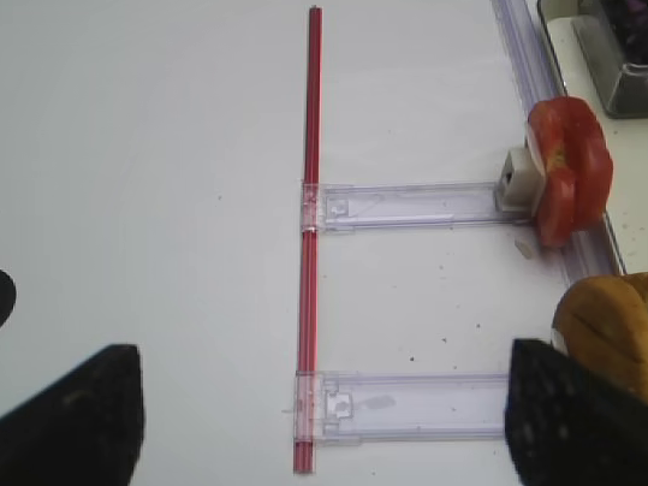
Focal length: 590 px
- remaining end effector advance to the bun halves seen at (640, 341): 111 mm
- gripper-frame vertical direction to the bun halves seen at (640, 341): down
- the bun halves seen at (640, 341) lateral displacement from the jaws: right 132 mm
